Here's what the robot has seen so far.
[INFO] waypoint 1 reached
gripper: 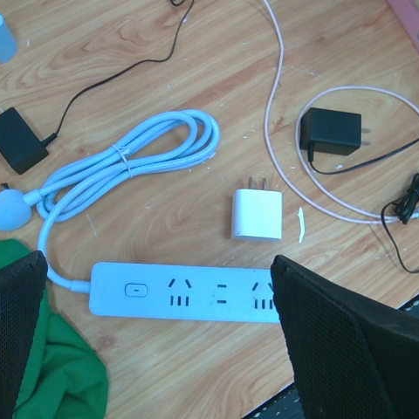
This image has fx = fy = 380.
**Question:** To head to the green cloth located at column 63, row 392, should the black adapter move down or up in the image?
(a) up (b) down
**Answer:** (b) down

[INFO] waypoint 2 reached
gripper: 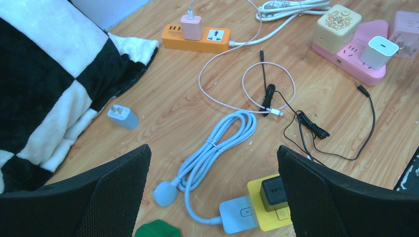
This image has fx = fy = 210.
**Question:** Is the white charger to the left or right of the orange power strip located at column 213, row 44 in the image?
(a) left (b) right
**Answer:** (b) right

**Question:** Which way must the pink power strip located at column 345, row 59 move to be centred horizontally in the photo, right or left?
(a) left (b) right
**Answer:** (a) left

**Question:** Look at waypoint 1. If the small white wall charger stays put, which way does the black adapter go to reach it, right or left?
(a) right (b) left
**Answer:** (a) right

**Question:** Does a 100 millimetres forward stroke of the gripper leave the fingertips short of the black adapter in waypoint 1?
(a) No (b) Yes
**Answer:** (b) Yes

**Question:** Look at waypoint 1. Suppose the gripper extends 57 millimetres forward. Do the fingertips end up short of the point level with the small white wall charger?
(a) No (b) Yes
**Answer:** (b) Yes

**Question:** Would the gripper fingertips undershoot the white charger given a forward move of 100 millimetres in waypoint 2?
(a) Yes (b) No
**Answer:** (a) Yes

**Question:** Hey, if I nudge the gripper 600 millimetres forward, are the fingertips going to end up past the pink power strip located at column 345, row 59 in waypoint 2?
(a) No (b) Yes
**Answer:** (b) Yes

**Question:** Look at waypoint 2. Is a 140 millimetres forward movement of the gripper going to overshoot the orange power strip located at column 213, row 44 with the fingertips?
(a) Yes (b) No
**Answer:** (b) No

